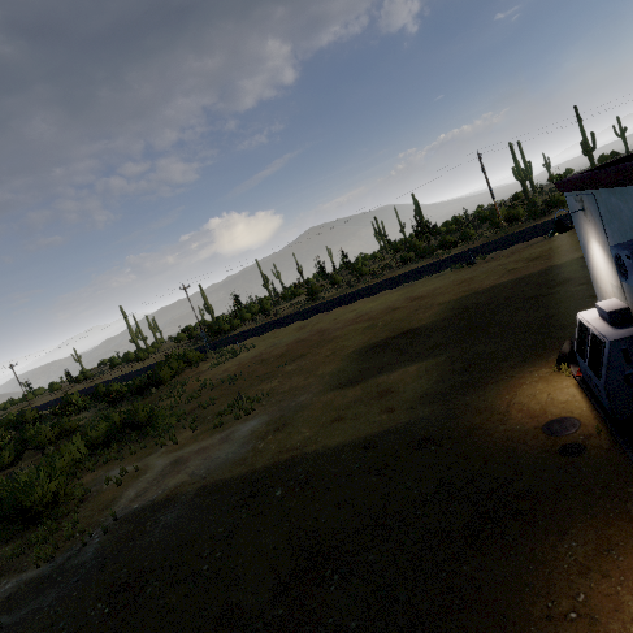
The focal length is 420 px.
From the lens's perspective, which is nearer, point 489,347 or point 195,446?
point 489,347

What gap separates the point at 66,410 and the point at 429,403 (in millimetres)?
41093

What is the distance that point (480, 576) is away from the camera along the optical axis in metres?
5.83

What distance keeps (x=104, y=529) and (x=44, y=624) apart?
3299 millimetres

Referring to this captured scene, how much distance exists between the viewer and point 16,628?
9663 mm

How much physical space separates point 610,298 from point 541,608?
6.36 meters

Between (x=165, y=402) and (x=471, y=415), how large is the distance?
23.0 metres

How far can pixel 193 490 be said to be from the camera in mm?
12939

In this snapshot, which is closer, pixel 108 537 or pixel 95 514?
pixel 108 537

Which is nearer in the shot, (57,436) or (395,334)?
(395,334)

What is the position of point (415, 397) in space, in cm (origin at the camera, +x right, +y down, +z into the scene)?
(300, 246, 1277)

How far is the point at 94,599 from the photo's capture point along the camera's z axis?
933 centimetres

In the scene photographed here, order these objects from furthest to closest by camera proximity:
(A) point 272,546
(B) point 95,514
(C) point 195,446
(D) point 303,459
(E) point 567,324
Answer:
(C) point 195,446
(B) point 95,514
(E) point 567,324
(D) point 303,459
(A) point 272,546

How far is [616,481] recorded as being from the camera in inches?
250

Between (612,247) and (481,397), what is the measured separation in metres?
5.78

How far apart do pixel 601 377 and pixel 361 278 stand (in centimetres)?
4273

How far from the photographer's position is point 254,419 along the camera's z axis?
56.4 feet

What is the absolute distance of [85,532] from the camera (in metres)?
13.4

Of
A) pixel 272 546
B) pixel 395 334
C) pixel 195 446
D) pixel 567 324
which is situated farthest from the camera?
pixel 395 334

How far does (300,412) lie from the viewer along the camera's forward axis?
50.8 feet

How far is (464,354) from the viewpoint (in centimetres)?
1438

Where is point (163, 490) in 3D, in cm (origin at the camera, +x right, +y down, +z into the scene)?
(-513, 581, 1402)

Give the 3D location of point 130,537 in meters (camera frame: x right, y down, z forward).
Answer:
(-5.15, 6.11, 11.65)
